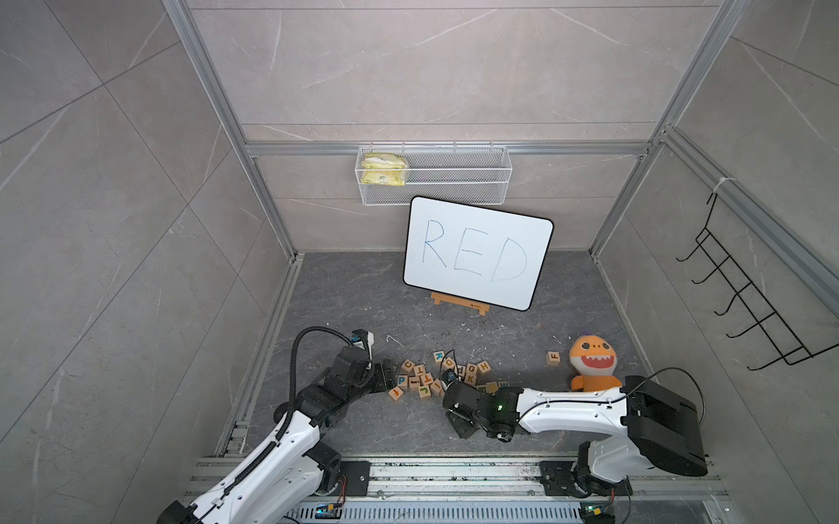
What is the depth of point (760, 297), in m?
0.650
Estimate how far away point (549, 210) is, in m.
1.124
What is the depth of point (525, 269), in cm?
94.7
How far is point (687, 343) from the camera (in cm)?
84.8
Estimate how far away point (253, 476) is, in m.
0.458
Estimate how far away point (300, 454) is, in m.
0.531
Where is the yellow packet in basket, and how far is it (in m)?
(384, 170), 0.888 m
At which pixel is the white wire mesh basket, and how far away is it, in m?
(390, 174), 0.888 m
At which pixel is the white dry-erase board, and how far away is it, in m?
(456, 249), 0.981 m
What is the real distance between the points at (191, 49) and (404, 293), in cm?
83.3
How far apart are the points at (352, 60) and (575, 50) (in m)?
0.538
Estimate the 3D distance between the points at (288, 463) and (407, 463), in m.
0.363
